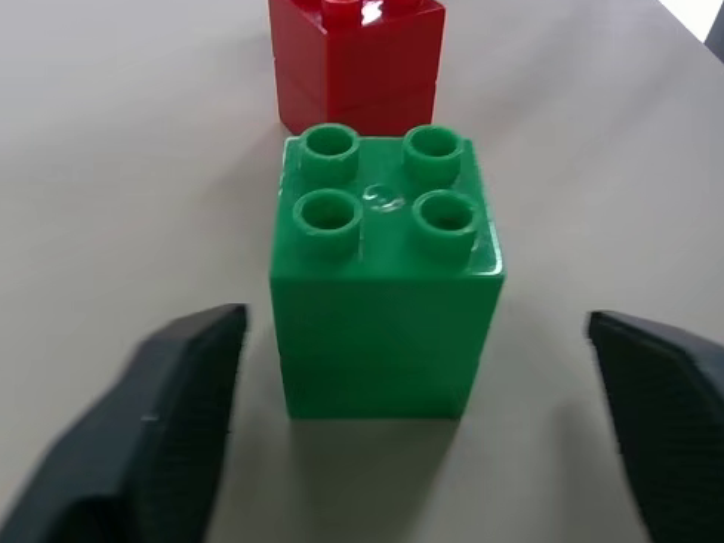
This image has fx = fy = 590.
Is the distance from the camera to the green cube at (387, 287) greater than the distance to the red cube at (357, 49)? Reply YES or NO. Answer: NO.
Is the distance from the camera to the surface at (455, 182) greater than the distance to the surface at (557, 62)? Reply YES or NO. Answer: NO.
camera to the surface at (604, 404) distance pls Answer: Maybe 10.3 cm.
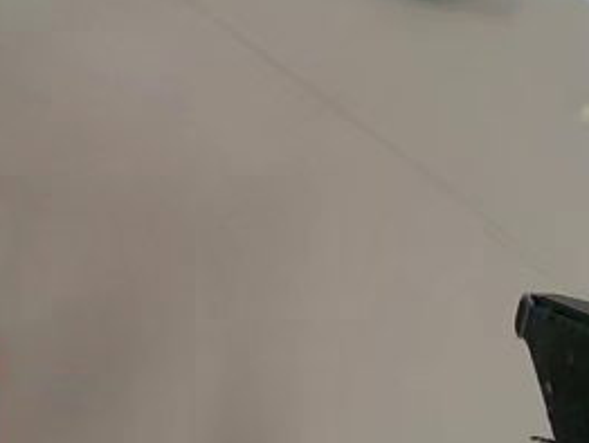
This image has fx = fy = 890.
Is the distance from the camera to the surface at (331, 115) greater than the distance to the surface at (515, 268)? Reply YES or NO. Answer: YES.
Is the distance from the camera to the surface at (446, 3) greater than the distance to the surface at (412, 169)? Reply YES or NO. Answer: YES.
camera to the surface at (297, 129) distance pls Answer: Maybe 41.4 cm.
